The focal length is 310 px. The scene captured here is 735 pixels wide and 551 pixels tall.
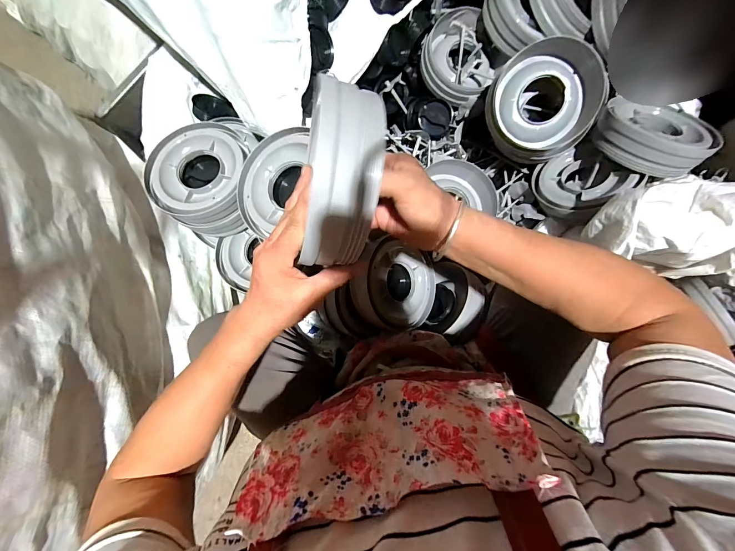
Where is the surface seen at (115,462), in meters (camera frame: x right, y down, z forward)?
(-0.234, 0.174, 0.288)

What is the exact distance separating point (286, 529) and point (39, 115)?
2.076ft

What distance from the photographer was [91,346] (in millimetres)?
358

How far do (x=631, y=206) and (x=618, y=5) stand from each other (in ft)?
1.130

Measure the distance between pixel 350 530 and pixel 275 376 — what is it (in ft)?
0.900

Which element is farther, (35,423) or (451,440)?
(35,423)

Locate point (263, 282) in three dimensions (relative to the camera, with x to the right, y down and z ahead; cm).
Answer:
(-8.8, 0.6, 26.4)

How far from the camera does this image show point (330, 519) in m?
0.190

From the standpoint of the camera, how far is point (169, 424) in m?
0.285

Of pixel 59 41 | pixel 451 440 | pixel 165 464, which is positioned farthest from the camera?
pixel 59 41

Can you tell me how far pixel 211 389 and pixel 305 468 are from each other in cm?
12.5

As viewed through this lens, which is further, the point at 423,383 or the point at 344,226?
the point at 423,383

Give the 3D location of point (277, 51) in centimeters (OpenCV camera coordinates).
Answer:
(-14.5, -36.0, 49.7)

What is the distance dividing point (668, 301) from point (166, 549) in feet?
1.377

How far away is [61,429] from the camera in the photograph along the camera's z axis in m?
0.319

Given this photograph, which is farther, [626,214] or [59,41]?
[59,41]

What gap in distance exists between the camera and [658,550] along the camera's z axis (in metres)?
0.135

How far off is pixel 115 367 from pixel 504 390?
45.3 centimetres

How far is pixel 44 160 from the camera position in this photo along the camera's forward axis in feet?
1.346

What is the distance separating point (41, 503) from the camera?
0.299 m

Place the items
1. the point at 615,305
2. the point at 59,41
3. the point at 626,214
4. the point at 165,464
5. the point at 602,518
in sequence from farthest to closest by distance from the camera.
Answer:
the point at 59,41, the point at 626,214, the point at 165,464, the point at 615,305, the point at 602,518

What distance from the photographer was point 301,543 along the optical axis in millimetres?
186

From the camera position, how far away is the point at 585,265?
0.254 meters
